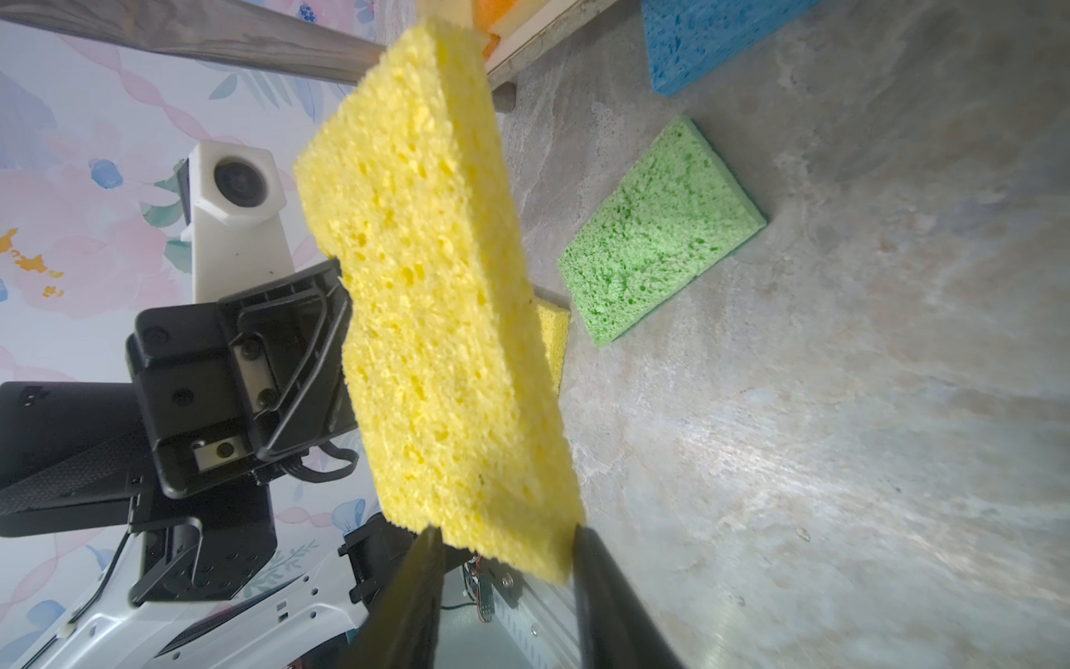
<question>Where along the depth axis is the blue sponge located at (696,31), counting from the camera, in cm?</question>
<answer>18.1 cm</answer>
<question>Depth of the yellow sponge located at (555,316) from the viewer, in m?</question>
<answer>0.291 m</answer>
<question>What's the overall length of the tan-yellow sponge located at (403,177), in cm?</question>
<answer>12.2 cm</answer>
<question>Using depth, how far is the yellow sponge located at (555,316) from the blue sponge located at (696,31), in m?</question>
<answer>0.175 m</answer>
